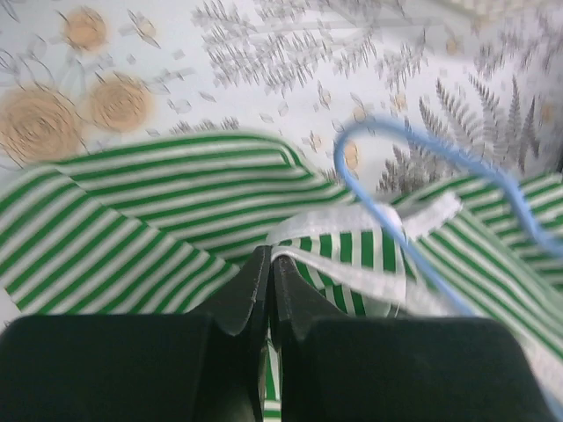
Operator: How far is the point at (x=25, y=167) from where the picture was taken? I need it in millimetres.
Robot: 175 mm
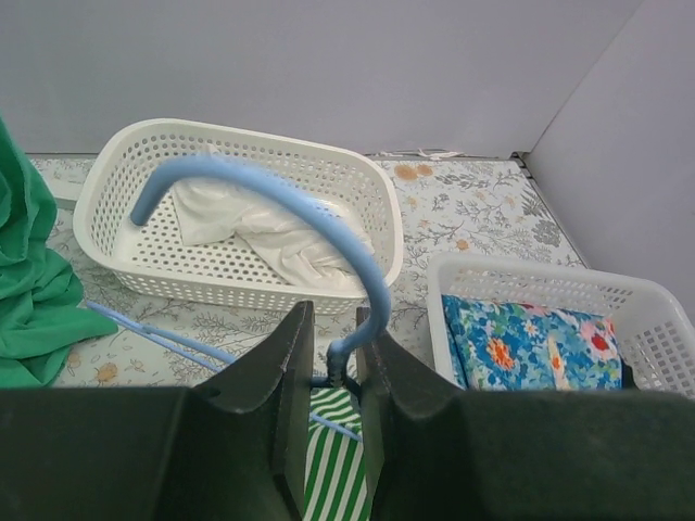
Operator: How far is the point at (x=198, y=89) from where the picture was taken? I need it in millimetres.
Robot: 586 mm
